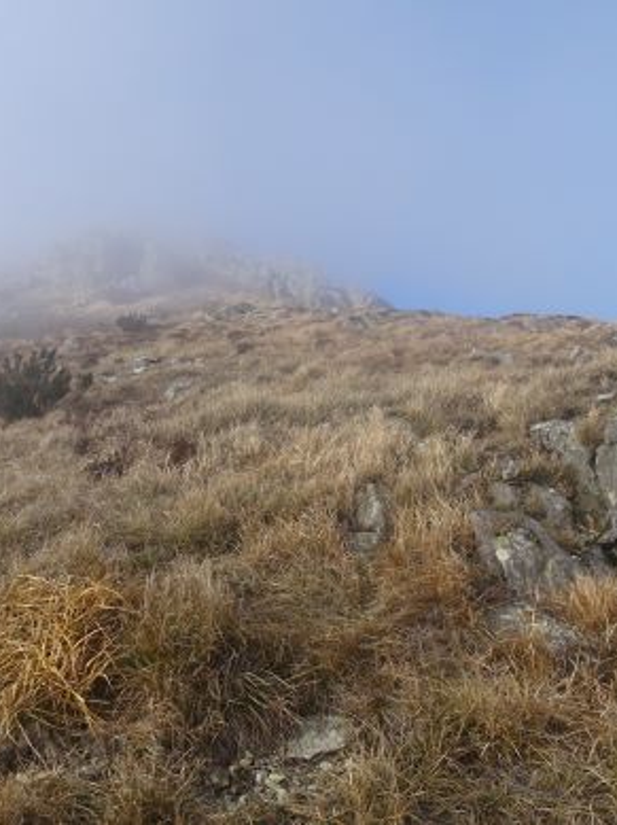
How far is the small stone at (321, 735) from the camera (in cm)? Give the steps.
Edge pixels: (283, 749), (352, 728)
Physical size ≈ 35.3 cm
Apparent size = √((352 − 283)² + (749 − 728)²) = 72 px
Focal length ≈ 690 px
Depth = focal length × physical size ÷ apparent size = 690 × 35.3 ÷ 72 = 338.3 cm
